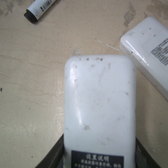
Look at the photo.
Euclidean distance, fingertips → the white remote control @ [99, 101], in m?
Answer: 0.047
